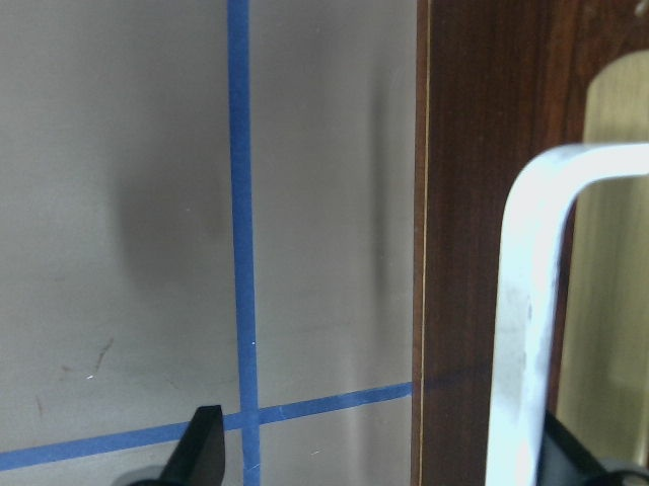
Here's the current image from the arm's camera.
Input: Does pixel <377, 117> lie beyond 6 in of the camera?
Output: Yes.
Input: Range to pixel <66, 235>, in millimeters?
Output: 217 mm.
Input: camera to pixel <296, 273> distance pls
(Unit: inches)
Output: 10.2 in.
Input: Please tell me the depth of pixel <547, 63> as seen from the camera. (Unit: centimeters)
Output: 17.6 cm.
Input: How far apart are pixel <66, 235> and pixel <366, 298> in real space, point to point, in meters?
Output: 0.159 m.
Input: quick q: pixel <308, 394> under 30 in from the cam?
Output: Yes.
